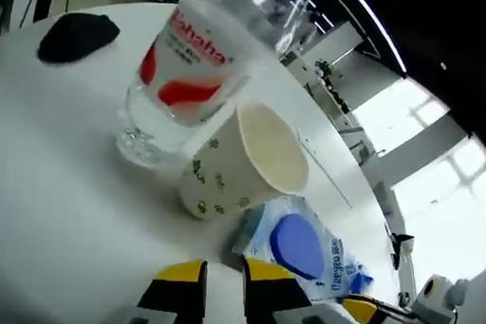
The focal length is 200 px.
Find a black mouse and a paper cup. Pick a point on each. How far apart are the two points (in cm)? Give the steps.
Black mouse: at (84, 39), depth ≈ 12.8 cm
Paper cup: at (252, 162), depth ≈ 9.1 cm
Offset in the image plane ≈ 19.9 cm
Depth offset = 12.8 - 9.1 = 3.7 cm
Straight-line distance = sqrt(offset in the image plane^2 + depth offset^2) = sqrt(19.9^2 + 3.7^2) = 20.2 cm
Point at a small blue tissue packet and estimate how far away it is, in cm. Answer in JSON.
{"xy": [282, 233], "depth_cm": 19.7}
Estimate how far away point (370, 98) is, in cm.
351.9
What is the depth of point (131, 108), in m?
0.106
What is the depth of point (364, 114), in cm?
348.5
